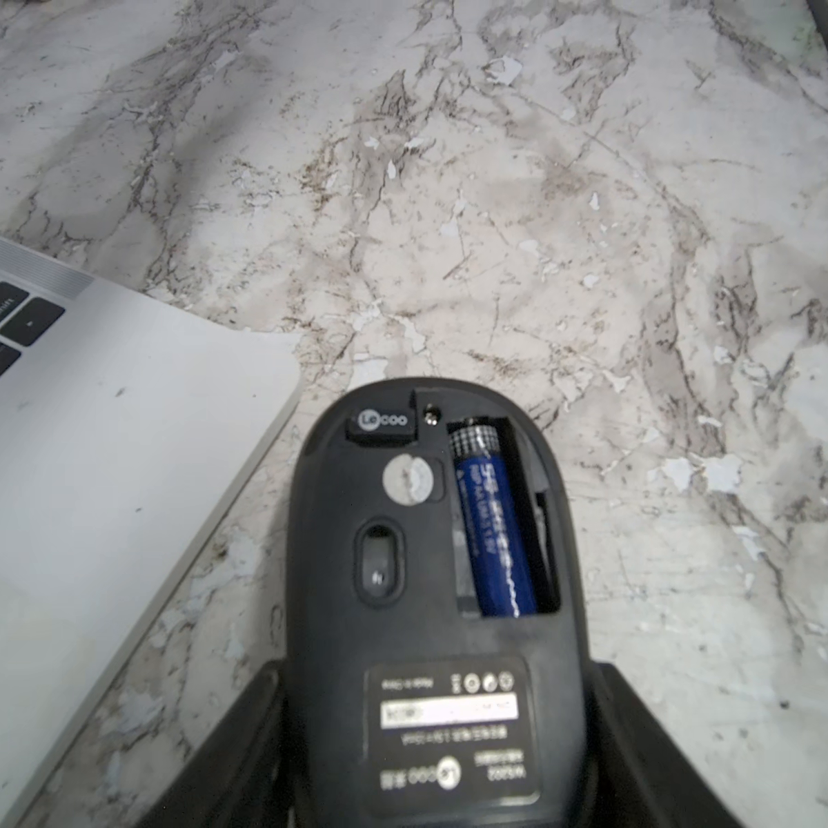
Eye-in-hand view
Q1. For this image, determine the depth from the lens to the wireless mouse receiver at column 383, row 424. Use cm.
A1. 9.6 centimetres

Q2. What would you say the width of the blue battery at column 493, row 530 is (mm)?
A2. 10 millimetres

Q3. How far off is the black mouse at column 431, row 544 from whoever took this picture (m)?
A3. 0.086 metres

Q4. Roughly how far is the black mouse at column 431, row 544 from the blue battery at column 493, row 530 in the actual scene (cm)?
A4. 1.2 centimetres

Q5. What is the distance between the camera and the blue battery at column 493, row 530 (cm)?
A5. 8.8 centimetres

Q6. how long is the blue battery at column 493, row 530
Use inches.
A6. 1.4 inches

